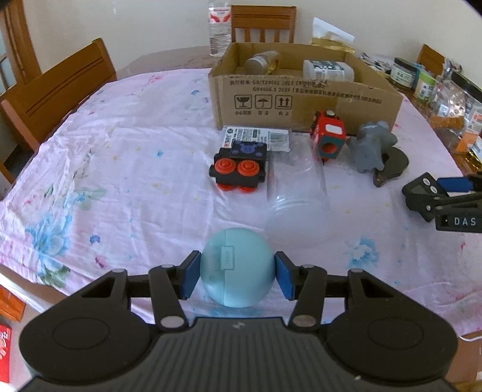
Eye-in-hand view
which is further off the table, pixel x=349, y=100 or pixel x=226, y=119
It's pixel x=349, y=100.
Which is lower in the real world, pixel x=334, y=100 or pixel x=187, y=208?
Pixel x=187, y=208 is lower.
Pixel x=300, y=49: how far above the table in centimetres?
Its height is 5.8 cm.
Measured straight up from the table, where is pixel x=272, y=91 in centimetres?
Its height is 5.8 cm.
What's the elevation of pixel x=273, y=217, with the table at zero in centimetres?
Its height is 3.7 cm.
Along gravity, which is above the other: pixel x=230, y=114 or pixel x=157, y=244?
It's pixel x=230, y=114.
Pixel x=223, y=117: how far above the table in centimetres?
Its height is 1.9 cm.
